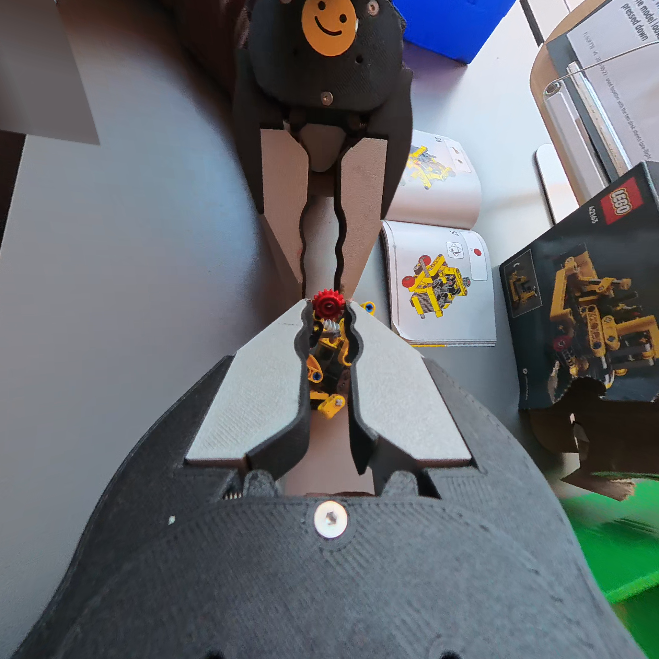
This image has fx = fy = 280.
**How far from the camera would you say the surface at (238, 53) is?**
13.2 centimeters

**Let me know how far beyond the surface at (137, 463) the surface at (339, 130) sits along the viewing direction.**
9.5 centimeters

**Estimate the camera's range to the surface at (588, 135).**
23.9 centimeters

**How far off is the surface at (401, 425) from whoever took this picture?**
7.2 centimeters

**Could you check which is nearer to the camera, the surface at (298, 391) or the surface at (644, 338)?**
the surface at (298, 391)

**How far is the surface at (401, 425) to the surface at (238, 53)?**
17.8 centimeters

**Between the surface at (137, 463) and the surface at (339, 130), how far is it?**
17.9 centimeters

